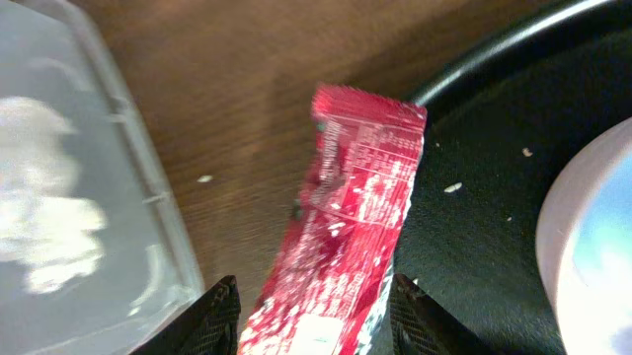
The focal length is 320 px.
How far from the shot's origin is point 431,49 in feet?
0.444

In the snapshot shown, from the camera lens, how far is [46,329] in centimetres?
20.9

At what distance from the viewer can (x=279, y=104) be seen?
0.511ft

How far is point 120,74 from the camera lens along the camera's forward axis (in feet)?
0.574

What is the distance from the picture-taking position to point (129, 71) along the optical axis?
0.570 ft

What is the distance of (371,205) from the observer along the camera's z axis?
11.6cm

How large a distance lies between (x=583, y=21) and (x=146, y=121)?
19.6 cm

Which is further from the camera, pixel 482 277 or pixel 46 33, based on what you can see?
pixel 46 33

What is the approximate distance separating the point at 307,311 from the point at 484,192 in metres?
0.087

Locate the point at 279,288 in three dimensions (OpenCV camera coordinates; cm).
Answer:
(-1.4, 4.2, 12.1)

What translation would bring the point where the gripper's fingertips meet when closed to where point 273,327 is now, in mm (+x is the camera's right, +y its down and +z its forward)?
(-16, 23, 26)

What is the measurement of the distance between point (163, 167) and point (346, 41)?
11.6 cm

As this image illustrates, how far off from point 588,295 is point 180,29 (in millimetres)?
215

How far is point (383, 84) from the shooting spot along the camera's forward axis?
0.141m

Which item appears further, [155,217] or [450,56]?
[155,217]

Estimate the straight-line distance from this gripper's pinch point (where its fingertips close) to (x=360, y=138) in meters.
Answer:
0.054

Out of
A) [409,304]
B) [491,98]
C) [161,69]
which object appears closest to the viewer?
[409,304]

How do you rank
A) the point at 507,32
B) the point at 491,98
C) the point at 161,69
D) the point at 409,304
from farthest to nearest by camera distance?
the point at 161,69
the point at 491,98
the point at 507,32
the point at 409,304

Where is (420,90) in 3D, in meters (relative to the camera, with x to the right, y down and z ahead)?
(0.038, -0.032, 0.118)

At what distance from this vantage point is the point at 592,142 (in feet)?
0.381

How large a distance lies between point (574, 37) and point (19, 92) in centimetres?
26.4

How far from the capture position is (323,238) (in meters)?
0.118

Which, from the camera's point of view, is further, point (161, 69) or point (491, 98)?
point (161, 69)

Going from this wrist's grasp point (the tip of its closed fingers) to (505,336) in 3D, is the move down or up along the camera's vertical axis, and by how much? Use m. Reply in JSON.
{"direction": "down", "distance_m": 0.037}

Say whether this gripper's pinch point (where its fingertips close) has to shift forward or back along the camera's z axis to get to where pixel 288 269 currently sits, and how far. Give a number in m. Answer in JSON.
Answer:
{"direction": "forward", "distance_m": 0.026}

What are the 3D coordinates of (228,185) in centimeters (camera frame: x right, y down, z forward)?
(-4.6, 0.4, 16.8)

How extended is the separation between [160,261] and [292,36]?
138 millimetres
